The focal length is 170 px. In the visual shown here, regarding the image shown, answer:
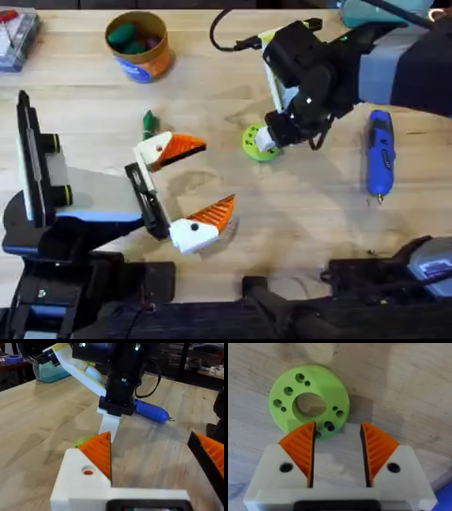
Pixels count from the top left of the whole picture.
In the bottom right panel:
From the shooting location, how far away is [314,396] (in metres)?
0.20

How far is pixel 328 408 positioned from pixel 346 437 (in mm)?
59

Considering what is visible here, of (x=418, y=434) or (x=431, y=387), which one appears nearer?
(x=431, y=387)

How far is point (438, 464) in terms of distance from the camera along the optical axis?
259 mm

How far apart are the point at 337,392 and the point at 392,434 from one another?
0.327ft

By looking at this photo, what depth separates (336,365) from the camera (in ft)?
0.60

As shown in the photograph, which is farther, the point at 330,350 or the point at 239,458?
the point at 239,458

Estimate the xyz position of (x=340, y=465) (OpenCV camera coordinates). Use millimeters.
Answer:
(1, 57, 253)

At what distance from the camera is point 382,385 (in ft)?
0.65

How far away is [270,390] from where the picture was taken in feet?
0.64

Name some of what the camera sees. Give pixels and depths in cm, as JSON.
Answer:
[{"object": "lime-green disc", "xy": [308, 402], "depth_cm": 20.3}]

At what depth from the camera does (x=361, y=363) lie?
184 mm

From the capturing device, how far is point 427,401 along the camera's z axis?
208 mm

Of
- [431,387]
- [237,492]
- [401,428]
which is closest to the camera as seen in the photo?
[431,387]

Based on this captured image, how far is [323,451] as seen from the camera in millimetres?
240

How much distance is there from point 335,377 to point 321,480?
166 mm

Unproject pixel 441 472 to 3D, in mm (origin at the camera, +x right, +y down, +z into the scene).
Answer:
(155, 70, 266)

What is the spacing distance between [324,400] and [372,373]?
6.2 cm
